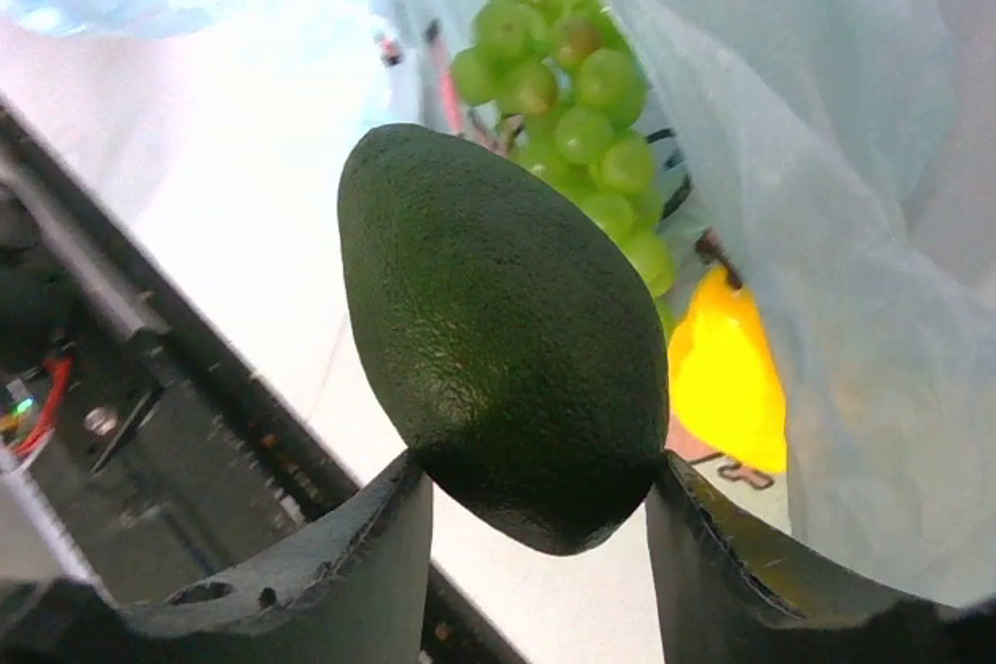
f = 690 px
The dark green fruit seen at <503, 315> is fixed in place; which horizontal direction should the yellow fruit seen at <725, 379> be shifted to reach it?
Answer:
Left.
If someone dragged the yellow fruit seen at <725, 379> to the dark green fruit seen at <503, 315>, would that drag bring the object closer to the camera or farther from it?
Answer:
Closer.
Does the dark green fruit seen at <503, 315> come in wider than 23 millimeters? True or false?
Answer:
True.
